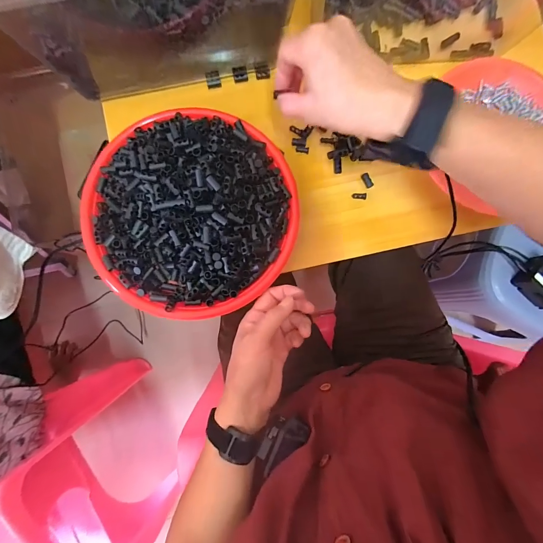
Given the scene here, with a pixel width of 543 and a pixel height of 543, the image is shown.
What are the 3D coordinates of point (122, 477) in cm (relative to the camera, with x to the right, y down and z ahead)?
(-40.3, 55.7, 80.4)

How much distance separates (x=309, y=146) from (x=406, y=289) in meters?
0.242

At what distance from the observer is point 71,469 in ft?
1.567

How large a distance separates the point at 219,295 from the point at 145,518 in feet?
1.761

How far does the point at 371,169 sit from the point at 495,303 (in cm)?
41.7

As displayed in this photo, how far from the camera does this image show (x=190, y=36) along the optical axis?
1.005 ft

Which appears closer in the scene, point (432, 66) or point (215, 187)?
point (215, 187)

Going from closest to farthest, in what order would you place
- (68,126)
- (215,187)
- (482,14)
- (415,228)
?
(215,187) → (415,228) → (482,14) → (68,126)

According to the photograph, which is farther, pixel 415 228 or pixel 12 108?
pixel 12 108

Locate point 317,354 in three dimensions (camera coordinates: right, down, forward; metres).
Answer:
(0.078, 0.141, 0.505)

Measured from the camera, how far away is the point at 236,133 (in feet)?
1.105

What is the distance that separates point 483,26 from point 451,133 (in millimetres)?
319

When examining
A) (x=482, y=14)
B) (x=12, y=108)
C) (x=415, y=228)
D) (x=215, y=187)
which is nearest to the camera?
(x=215, y=187)

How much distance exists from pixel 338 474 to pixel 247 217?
0.849ft

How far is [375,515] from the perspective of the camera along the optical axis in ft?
0.692

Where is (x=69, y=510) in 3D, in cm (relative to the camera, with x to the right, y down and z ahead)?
(-35.9, 42.5, 52.8)

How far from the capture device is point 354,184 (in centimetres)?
37.1

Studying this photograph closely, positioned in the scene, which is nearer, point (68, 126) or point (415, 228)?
point (415, 228)

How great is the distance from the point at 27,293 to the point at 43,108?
1.225ft

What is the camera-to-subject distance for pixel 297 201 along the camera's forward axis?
34.2 cm

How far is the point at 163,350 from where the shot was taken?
84.6cm

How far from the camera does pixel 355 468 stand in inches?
9.93

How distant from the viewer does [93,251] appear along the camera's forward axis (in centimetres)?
33.4
